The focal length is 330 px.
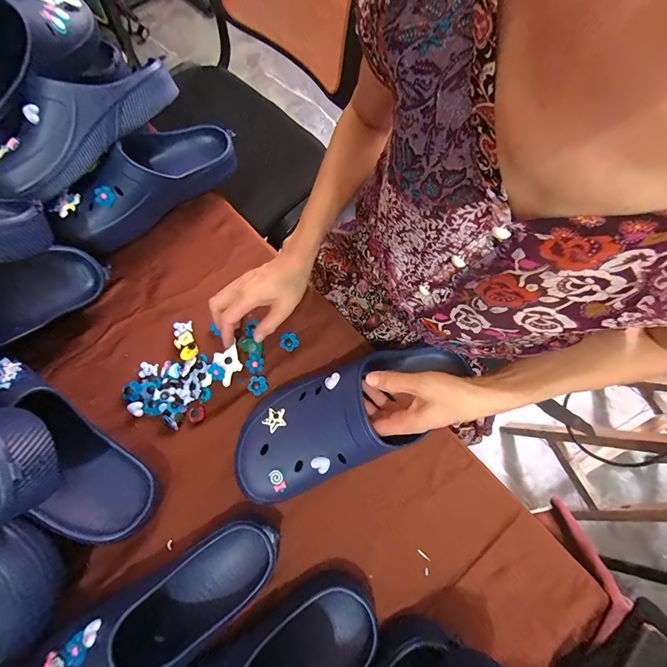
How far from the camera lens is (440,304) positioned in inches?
12.44

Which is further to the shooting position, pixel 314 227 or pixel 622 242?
pixel 314 227

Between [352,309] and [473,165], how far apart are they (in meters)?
0.318

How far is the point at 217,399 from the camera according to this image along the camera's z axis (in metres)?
0.435

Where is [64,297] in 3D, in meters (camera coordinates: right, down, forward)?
(-0.359, -0.048, 0.437)

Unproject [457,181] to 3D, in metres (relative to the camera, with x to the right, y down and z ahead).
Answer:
(0.089, -0.109, 0.236)

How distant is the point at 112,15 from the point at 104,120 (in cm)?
76.6

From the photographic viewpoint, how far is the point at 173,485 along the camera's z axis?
412 mm

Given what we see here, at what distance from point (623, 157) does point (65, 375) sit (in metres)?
0.594

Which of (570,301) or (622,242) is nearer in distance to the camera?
(622,242)

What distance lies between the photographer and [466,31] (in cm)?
18.7

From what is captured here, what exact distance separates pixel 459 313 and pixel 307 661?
0.395 metres

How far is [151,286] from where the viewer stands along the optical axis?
18.98 inches

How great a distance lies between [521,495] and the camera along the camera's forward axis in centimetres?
103.6

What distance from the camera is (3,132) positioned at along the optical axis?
0.384 m

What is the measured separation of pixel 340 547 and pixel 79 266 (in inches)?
19.50

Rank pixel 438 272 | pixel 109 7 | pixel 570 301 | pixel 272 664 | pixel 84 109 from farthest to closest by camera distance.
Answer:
1. pixel 109 7
2. pixel 84 109
3. pixel 272 664
4. pixel 438 272
5. pixel 570 301

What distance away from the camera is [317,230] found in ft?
1.317

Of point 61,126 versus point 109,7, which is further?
point 109,7

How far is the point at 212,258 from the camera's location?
49.4 cm

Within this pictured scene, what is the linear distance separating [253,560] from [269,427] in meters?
0.141

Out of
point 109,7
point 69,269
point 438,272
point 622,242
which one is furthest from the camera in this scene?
point 109,7

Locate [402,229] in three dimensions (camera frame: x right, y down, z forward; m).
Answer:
(0.064, -0.096, 0.303)
